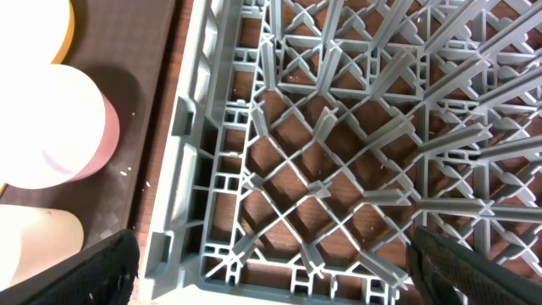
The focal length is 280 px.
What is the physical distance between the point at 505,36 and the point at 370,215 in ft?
0.67

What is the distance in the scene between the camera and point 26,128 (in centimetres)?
28.2

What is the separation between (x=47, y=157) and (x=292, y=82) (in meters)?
0.28

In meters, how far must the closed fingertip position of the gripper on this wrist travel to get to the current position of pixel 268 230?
0.18

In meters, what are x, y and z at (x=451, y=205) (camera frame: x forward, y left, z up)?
(0.211, -0.142, -0.042)

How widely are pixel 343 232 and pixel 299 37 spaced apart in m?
0.20

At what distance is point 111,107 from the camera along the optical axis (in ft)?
0.95

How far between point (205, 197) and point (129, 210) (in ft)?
0.27

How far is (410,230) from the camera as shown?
0.26 m

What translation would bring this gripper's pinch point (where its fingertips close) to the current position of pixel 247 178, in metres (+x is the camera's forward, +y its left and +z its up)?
(0.162, 0.019, 0.010)

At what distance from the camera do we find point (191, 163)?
0.23 meters

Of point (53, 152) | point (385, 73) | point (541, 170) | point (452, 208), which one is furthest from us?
point (53, 152)

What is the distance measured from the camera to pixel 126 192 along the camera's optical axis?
0.935ft

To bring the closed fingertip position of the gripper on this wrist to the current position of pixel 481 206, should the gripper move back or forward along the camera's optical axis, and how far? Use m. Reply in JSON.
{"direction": "forward", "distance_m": 0.085}

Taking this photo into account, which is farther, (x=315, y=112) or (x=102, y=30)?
(x=102, y=30)

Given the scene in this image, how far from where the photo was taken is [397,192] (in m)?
0.18

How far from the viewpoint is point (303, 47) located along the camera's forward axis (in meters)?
0.30

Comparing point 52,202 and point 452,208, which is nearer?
point 452,208

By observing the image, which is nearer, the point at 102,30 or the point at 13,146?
the point at 13,146

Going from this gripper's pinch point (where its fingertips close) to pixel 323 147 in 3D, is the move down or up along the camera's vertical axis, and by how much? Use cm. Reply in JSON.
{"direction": "up", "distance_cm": 3.8}

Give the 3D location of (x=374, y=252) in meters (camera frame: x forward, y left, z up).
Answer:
(0.260, -0.101, -0.097)

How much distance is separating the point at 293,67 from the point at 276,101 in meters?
0.04

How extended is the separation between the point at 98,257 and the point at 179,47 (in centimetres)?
28.5

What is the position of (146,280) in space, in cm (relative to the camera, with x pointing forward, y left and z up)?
(17.6, 7.9, -8.3)

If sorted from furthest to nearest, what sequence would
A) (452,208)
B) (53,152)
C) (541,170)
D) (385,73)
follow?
(53,152), (541,170), (385,73), (452,208)

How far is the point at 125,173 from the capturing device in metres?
0.29

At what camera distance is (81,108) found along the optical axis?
0.30 metres
